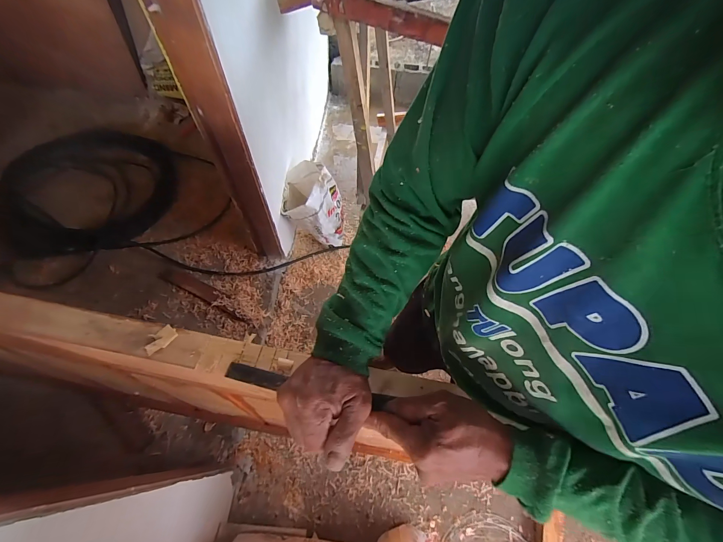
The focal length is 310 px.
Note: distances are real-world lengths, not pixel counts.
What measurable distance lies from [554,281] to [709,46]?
0.135 meters

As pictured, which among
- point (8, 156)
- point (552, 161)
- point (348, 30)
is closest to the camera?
point (552, 161)

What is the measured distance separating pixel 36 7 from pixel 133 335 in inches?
83.96

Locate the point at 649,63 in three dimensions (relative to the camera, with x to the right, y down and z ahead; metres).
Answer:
(0.118, -0.085, 0.128)

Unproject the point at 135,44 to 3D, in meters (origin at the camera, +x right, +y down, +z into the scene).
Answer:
(-1.165, -1.169, 1.609)

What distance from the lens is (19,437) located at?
2.945ft

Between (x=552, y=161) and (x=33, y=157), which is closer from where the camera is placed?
(x=552, y=161)

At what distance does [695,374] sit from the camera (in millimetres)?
167

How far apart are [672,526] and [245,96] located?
6.969 feet

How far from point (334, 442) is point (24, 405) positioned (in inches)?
47.64

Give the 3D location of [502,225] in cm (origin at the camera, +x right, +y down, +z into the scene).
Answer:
(10.4, -3.3, 23.0)

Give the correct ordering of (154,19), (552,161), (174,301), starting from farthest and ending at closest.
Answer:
(174,301)
(154,19)
(552,161)

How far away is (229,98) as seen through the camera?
0.732m

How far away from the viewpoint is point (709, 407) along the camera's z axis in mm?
164

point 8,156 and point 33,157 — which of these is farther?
point 8,156

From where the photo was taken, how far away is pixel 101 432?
0.978m

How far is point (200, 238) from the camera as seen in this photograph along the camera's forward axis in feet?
4.590

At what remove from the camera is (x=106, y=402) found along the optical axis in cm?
101.8

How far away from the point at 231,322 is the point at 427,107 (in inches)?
46.63

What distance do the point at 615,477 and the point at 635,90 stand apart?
0.921ft

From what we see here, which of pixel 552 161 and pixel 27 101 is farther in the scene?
pixel 27 101

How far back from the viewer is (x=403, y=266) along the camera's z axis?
1.078 ft

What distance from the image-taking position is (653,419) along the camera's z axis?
0.190m
